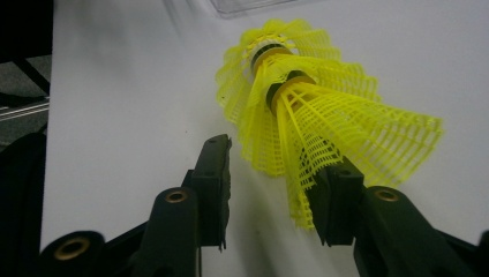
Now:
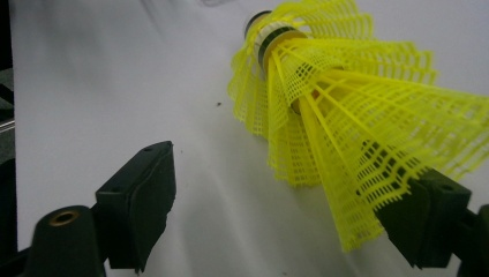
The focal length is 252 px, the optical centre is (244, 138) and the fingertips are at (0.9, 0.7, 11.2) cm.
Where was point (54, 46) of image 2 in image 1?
[88, 38]
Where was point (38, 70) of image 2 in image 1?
[73, 57]
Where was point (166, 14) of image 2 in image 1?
[187, 21]
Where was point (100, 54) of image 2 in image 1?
[126, 48]
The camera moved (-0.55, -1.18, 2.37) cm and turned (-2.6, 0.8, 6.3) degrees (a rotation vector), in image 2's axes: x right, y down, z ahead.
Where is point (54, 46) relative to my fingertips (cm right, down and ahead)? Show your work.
Same point in image 1: (88, 38)
Lens distortion: small
Corrected for the turn = (88, 38) rotated by (2.6, -0.8, -6.3) degrees = (69, 42)
Disparity in x = 69 - 54 = 15 px
Pixels from centre = 69 - 244 = -175 px
Depth = (focal length × move right - pixels from centre × move ahead) / disparity = (252 × (-0.55) - (-175) × 2.37) / 15 = (-138.6 - (-414.75)) / 15 = 276.15 / 15 = 18.4 cm
Right of the camera ≈ -14.0 cm
Down from the camera ≈ -6.8 cm
From the fingertips = (right, down, depth) - fingertips = (-14.0, -6.8, 18.4) - (0.9, 0.7, 11.2) = (-14.9, -7.5, 7.2) cm
Would the fingertips close on that exact spot? no
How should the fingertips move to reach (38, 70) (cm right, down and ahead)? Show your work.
Same point in image 1: (73, 57)
Lens distortion: small
Corrected for the turn = (73, 57) rotated by (2.6, -0.8, -6.3) degrees = (57, 63)
Disparity in x = 57 - 38 = 19 px
Pixels from centre = 57 - 244 = -187 px
Depth = (focal length × move right - pixels from centre × move ahead) / disparity = (252 × (-0.55) - (-187) × 2.37) / 19 = (-138.6 - (-443.19)) / 19 = 304.59 / 19 = 16.0 cm
Right of the camera = (x - centre x) × depth / focal length = (38 - 244) × 16.0 / 252 = -13.1 cm
Down from the camera = (y - centre y) × depth / focal length = (70 - 138) × 16.0 / 252 = -4.3 cm
From the fingertips = (right, down, depth) - fingertips = (-13.1, -4.3, 16.0) - (0.9, 0.7, 11.2) = (-14.0, -5.0, 4.8) cm
Would the fingertips close on that exact spot? no
